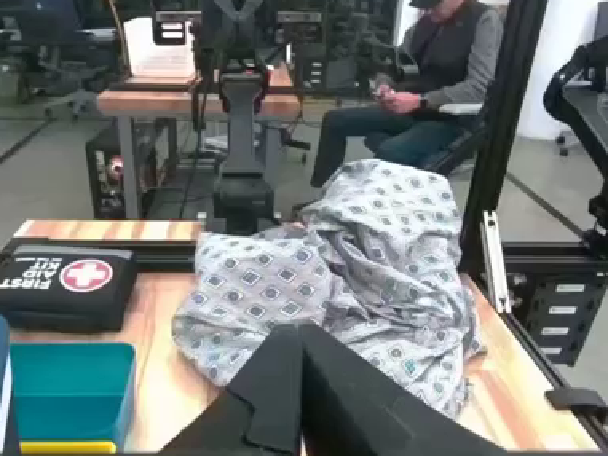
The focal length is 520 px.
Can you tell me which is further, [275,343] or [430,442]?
[275,343]

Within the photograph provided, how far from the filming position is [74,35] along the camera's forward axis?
4029 millimetres

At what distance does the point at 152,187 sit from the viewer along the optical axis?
2693 millimetres

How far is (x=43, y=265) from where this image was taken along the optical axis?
2.192 ft

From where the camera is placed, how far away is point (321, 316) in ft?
1.948

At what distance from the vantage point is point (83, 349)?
0.526 metres

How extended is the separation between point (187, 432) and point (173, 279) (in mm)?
746

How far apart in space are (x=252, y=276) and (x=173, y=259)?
26.4cm

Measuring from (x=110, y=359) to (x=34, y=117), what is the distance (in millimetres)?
4642

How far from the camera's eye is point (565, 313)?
89.7 centimetres

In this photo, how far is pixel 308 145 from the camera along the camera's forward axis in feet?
11.790

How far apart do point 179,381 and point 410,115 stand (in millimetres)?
2091

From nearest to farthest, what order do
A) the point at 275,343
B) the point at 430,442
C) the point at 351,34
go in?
the point at 430,442
the point at 275,343
the point at 351,34

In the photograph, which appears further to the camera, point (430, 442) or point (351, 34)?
point (351, 34)

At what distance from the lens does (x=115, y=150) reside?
2564mm

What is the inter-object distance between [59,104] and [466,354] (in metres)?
4.681

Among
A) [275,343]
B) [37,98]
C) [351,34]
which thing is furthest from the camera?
[37,98]

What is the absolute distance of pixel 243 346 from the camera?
1.868ft

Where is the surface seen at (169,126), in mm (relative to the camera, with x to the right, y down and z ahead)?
(-809, -606, 3075)

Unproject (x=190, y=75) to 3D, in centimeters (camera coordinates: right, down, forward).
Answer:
(-50.5, -67.2, 228.2)

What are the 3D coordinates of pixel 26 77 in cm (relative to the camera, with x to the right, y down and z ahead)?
(-242.3, -131.8, 435.0)

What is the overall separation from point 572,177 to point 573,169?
21.9 centimetres

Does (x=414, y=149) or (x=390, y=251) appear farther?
(x=414, y=149)
